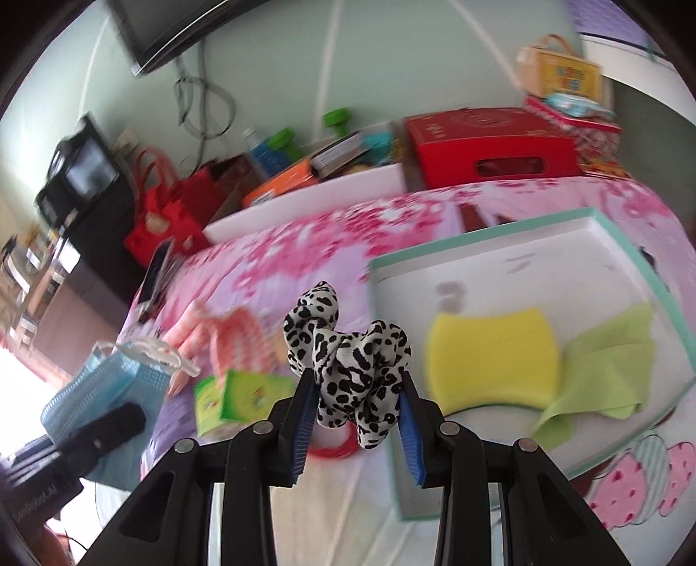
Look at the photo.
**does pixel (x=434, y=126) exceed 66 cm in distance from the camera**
No

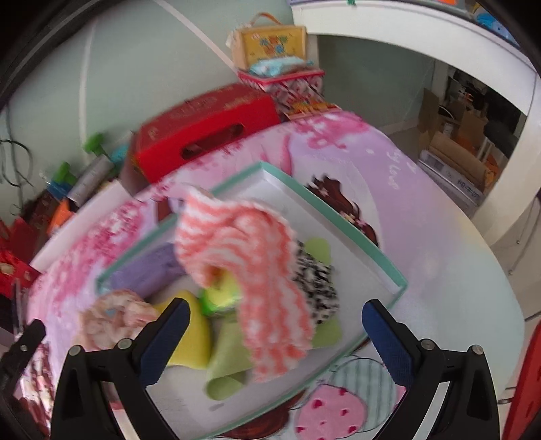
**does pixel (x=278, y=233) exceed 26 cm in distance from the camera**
No

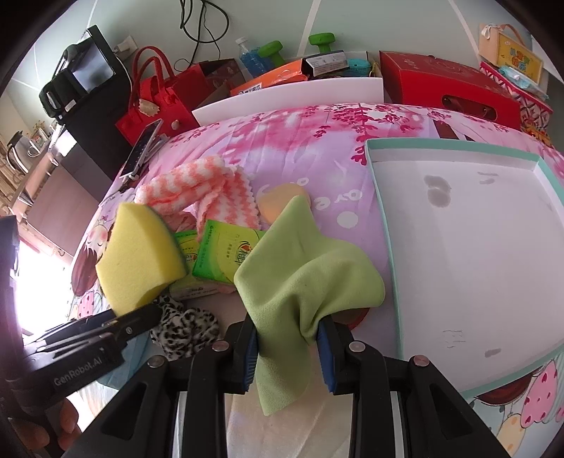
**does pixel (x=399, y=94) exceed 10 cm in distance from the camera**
Yes

